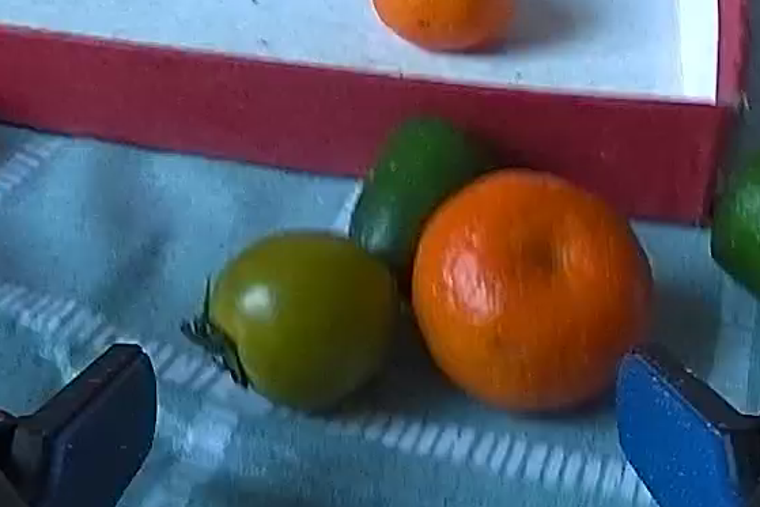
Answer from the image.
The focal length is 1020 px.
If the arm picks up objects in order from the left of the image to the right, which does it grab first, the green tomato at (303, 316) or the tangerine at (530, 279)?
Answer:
the green tomato
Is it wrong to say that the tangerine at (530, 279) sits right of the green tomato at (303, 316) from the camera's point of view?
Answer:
no
